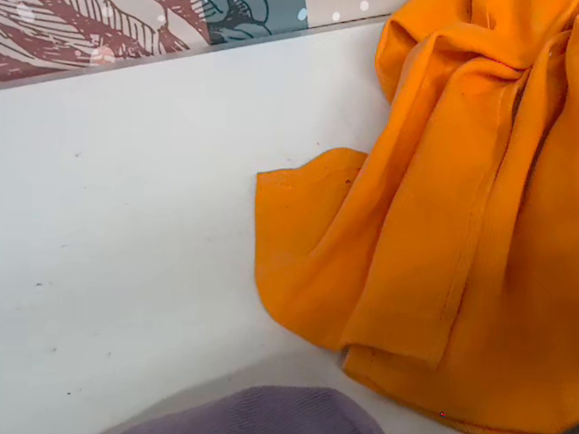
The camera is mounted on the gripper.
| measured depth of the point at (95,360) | 339 mm |
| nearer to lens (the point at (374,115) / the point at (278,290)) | The point at (278,290) |
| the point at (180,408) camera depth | 316 mm |
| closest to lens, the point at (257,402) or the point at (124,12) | The point at (257,402) |
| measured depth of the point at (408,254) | 323 mm |
